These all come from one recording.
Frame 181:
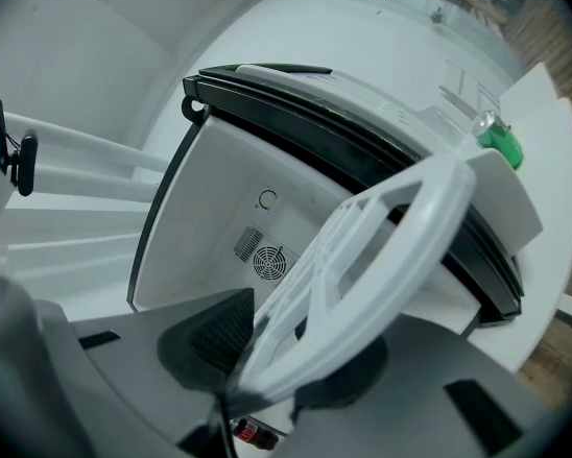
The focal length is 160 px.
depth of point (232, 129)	15.4cm
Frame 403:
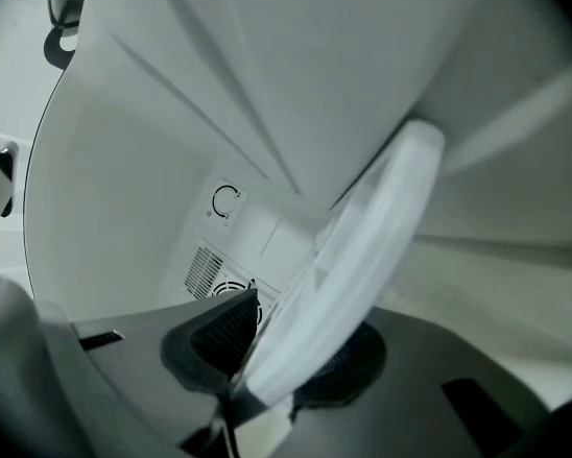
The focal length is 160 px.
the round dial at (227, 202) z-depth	20.5cm
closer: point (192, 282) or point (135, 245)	Point (135, 245)
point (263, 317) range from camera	19.0cm
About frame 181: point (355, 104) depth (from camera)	9.9cm
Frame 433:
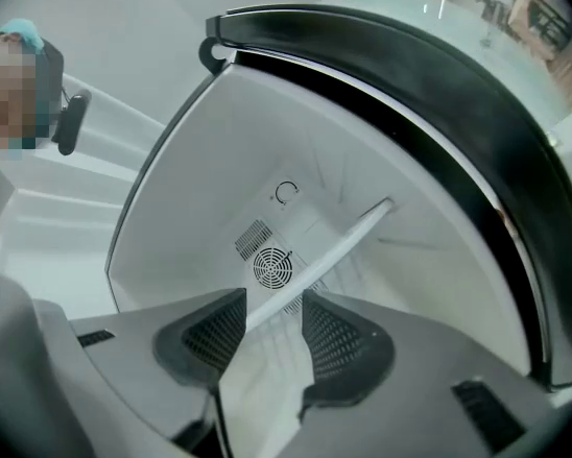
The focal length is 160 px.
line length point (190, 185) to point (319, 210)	21.7cm
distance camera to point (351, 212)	23.3cm
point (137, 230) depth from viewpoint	17.5cm
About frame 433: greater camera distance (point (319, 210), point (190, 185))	Point (319, 210)
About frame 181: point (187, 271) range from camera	33.3cm
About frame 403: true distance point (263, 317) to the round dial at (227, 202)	16.0cm
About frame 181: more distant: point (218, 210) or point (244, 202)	Point (244, 202)
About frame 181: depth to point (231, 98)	11.3cm
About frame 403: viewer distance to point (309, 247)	18.5cm
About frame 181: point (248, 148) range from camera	17.4cm
